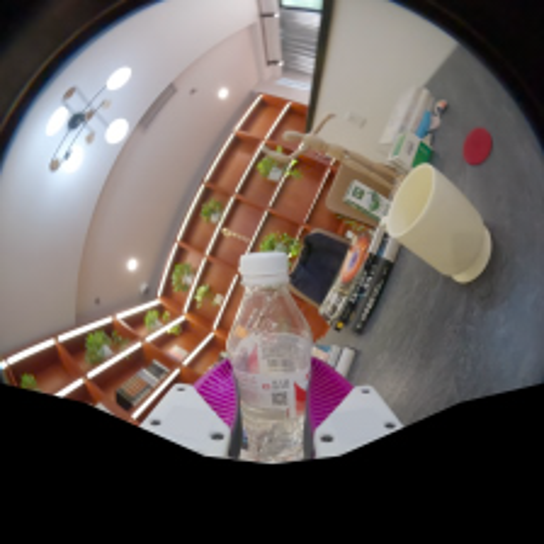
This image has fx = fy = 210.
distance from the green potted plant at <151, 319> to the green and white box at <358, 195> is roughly 2419 mm
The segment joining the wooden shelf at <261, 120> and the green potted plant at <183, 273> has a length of 2315 mm.
